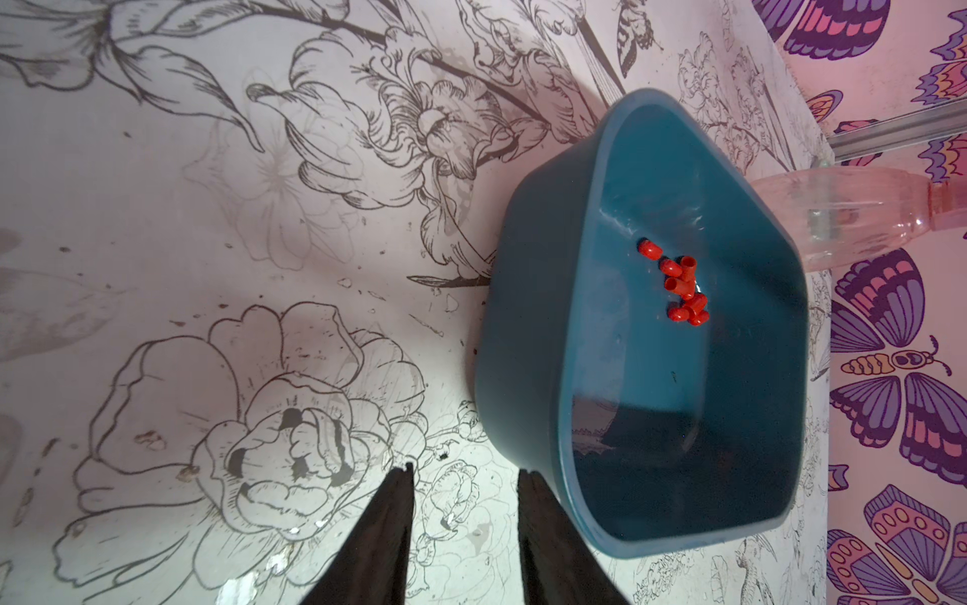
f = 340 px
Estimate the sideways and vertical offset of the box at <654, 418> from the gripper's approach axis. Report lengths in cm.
right: 13.3 centimetres / down: 9.2 centimetres

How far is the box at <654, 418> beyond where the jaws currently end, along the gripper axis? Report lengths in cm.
11.6 centimetres

